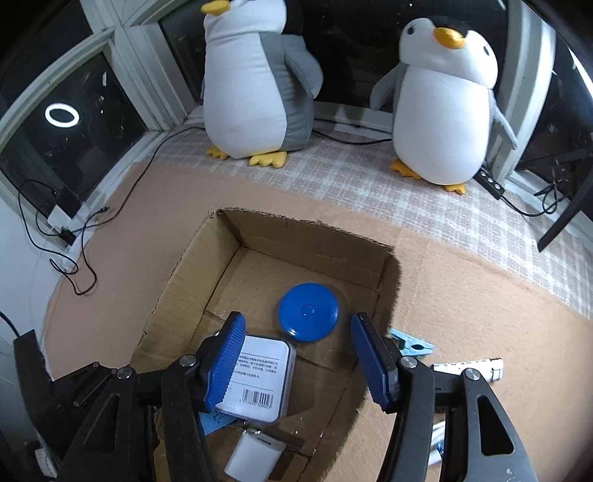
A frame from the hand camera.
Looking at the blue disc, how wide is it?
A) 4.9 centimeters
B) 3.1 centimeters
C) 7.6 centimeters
A)
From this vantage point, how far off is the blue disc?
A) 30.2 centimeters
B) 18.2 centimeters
B)
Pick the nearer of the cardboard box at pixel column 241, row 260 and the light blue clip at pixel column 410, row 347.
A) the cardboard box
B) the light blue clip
B)
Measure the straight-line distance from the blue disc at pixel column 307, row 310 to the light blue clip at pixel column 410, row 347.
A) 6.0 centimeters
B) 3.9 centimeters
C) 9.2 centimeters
C)
